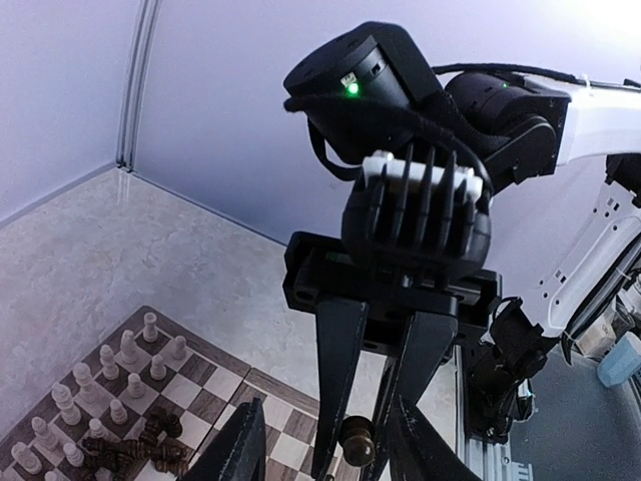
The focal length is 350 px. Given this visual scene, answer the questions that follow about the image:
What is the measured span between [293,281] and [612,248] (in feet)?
1.169

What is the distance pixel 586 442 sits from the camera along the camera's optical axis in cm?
40.6

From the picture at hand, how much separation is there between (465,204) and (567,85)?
0.186 meters

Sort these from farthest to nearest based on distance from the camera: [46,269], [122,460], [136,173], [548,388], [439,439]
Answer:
[136,173] → [548,388] → [46,269] → [122,460] → [439,439]

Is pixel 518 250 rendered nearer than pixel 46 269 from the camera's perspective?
No

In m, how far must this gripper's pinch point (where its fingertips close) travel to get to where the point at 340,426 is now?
0.044

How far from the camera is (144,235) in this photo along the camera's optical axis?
492 millimetres

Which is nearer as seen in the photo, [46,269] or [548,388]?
[46,269]

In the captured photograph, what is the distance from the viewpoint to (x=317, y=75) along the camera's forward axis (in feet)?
0.505

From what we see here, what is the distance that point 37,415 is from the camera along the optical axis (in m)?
0.214

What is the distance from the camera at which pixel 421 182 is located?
10.6 centimetres

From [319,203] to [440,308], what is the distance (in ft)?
1.677

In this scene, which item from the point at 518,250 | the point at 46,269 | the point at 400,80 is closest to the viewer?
the point at 400,80

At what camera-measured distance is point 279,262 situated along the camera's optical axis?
0.559 meters

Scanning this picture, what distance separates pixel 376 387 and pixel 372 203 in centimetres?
36.5

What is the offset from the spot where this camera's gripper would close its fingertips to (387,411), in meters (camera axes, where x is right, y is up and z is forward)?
(0.025, -0.017, 0.034)

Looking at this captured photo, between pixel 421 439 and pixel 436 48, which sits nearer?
pixel 421 439

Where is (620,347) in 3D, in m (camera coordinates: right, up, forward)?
(0.616, -0.219, 0.524)

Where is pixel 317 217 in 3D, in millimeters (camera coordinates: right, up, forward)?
(-7, 43, 649)

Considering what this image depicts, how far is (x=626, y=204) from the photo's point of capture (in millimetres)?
275

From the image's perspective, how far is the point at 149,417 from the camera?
10.02 inches

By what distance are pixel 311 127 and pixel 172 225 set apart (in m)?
0.417

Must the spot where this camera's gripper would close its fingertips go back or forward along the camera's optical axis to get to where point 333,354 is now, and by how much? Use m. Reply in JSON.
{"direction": "forward", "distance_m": 0.041}

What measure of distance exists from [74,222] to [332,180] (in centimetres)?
43.4

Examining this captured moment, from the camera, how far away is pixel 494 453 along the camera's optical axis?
366 millimetres

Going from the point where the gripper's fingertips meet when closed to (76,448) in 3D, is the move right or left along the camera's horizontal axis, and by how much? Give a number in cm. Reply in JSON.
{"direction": "left", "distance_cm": 19.2}

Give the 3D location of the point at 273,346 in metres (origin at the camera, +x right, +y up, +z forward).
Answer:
(-0.059, -0.128, 0.418)
